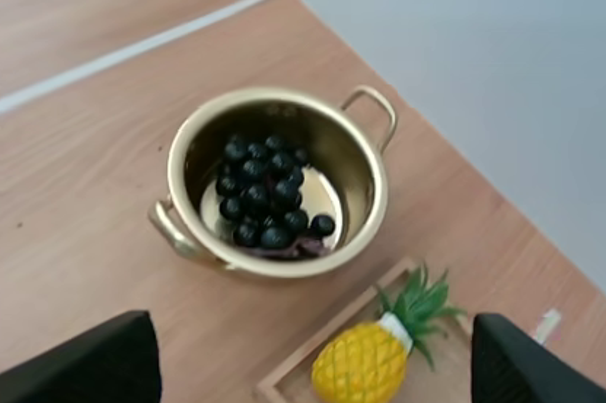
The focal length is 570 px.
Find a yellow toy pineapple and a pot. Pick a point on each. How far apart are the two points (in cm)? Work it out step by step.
Yellow toy pineapple: at (360, 370), depth ≈ 37.3 cm
Pot: at (343, 188), depth ≈ 49.8 cm
Gap across the image ≈ 12.0 cm
Depth gap = 49.8 − 37.3 = 12.5 cm
Straight-line distance = √(gap across the image² + depth gap²) = √(12.0² + 12.5²) = 17.3 cm
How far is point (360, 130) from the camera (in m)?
0.47
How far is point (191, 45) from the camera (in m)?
0.56
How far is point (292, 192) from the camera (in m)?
0.43
